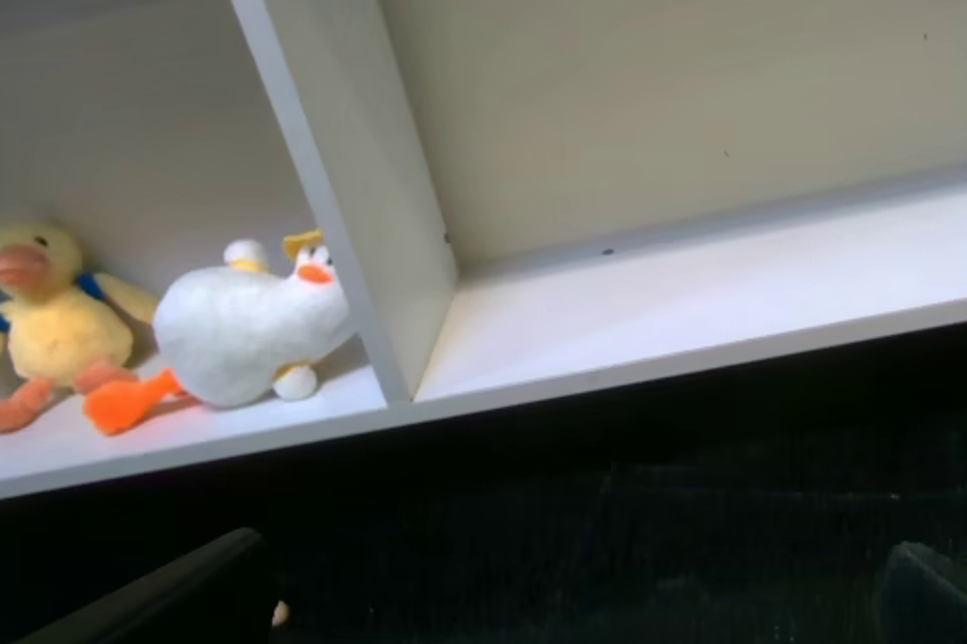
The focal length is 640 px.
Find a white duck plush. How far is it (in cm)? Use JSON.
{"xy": [250, 323], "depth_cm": 33.3}
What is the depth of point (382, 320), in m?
0.30
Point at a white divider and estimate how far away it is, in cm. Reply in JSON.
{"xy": [318, 35], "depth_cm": 28.8}
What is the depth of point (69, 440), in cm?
36.4
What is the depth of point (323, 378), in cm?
36.2
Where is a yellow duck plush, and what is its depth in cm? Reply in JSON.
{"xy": [59, 325], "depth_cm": 40.2}
